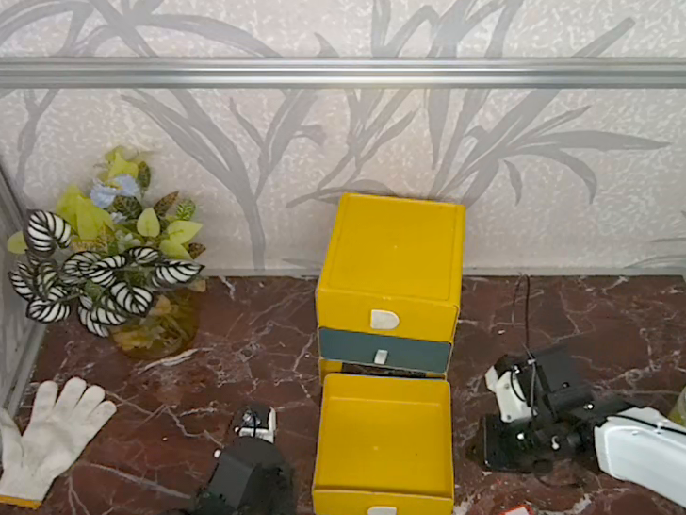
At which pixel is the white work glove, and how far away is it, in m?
(65, 418), 1.036 m
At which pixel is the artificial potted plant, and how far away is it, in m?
(119, 257), 0.879 m
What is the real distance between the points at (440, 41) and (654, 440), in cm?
62.0
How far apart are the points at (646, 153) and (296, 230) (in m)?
0.58
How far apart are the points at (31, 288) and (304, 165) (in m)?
0.45
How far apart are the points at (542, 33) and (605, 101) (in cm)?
15.7
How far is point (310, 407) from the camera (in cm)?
105.4
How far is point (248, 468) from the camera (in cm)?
67.6
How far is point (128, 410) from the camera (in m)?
1.05
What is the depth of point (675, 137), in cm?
107.1
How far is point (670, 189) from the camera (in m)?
1.15
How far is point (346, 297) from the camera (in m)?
0.90
